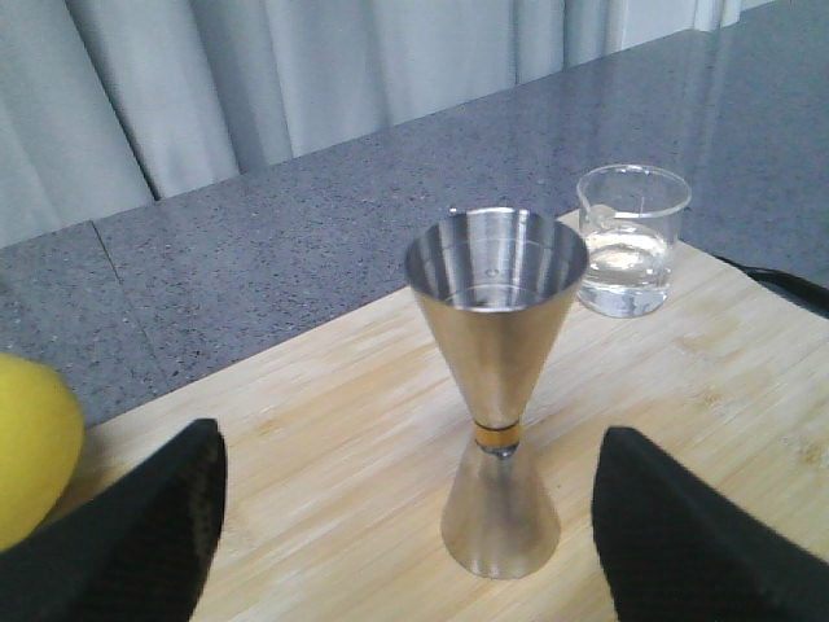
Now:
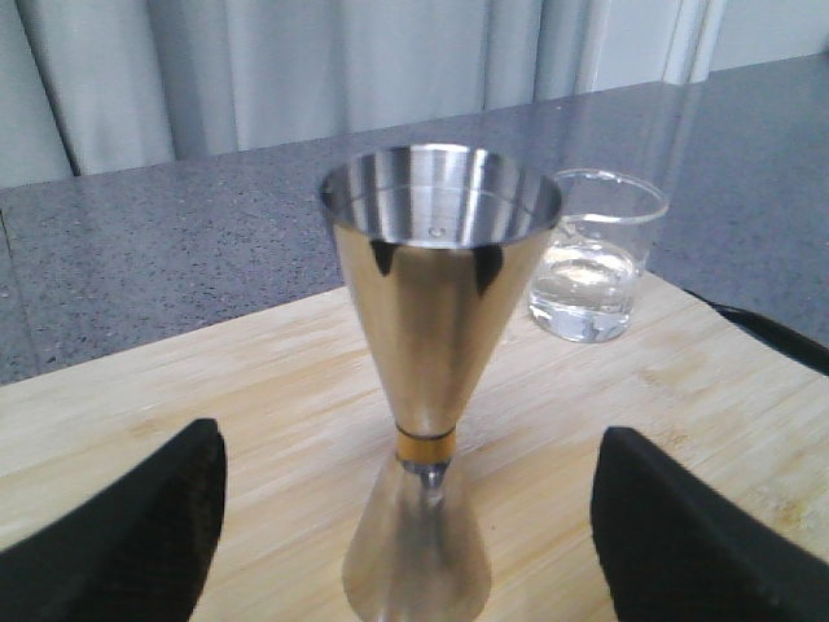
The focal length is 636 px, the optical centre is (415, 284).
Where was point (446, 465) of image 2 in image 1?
[515, 446]
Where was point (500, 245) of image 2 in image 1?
[542, 297]
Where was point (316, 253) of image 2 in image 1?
[378, 252]
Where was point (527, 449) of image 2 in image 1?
[582, 418]
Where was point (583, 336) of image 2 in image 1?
[625, 312]
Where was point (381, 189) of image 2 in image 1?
[446, 248]
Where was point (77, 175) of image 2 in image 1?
[157, 199]
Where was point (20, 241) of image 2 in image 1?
[125, 269]
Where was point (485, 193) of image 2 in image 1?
[529, 242]
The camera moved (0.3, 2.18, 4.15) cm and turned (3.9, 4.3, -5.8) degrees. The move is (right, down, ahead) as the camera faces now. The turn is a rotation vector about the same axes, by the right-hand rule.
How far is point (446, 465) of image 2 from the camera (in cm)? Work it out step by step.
Match in image 1: (515, 446)
Lens distortion: small
Corrected for the turn = (515, 446) rotated by (-3.9, -4.3, 5.8) degrees = (449, 498)
Shift in y = 498 - 465 = 33 px
Pixels from centre = 498 - 284 = 214 px
Depth = (focal length × move down - pixels from centre × move ahead) / shift = (636 × 2.18 - 214 × 4.15) / 33 = (1386.48 - 888.1) / 33 = 498.38 / 33 = 15.1 cm
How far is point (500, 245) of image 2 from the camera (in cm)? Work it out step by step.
Match in image 1: (542, 297)
Lens distortion: small
Corrected for the turn = (542, 297) rotated by (-3.9, -4.3, 5.8) degrees = (489, 350)
Shift in y = 350 - 245 = 105 px
Pixels from centre = 350 - 284 = 66 px
Depth = (focal length × move down - pixels from centre × move ahead) / shift = (636 × 2.18 - 66 × 4.15) / 105 = (1386.48 - 273.9) / 105 = 1112.58 / 105 = 10.6 cm
